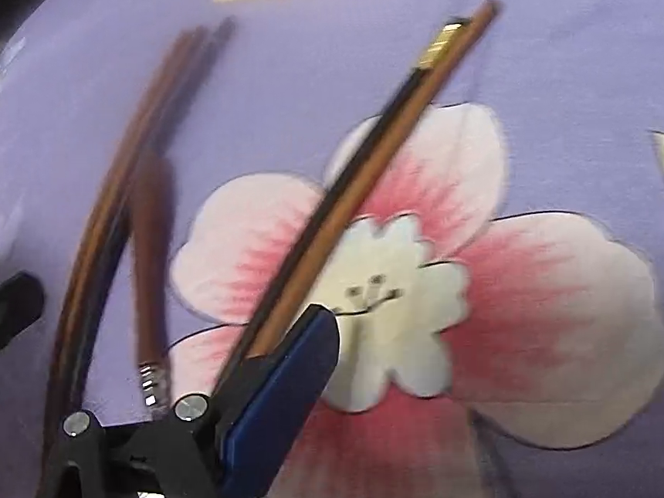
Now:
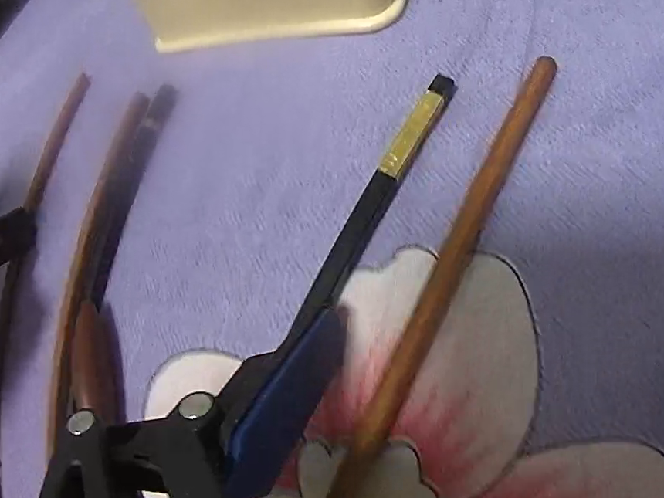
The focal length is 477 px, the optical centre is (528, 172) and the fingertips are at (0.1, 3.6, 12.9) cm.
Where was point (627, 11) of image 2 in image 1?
out of view
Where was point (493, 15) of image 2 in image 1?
out of view
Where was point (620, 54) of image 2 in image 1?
[571, 2]
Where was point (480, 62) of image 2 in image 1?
[471, 5]
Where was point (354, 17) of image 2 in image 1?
out of view
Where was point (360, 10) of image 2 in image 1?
out of view
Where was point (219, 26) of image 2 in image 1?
out of view
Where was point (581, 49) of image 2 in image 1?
out of view
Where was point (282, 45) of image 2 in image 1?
out of view
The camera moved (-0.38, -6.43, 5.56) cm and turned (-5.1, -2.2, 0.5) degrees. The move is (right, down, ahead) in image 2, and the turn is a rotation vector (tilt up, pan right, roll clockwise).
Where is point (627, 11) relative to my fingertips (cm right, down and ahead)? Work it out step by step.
Match in image 1: out of view, so can't triangulate
Estimated depth ≈ 18.1 cm
Right of the camera ≈ 4.0 cm
Down from the camera ≈ -6.5 cm
Offset = (right, down, depth) - fingertips = (4.0, -6.5, 18.1) - (0.1, 3.6, 12.9) = (3.9, -10.1, 5.2) cm
Would closing now pinch that exact spot? no
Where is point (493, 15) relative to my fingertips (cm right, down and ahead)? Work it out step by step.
Match in image 1: out of view, so can't triangulate
Estimated depth ≈ 17.8 cm
Right of the camera ≈ -1.3 cm
Down from the camera ≈ -6.1 cm
Offset = (right, down, depth) - fingertips = (-1.3, -6.1, 17.8) - (0.1, 3.6, 12.9) = (-1.4, -9.7, 4.9) cm
Would closing now pinch that exact spot? no
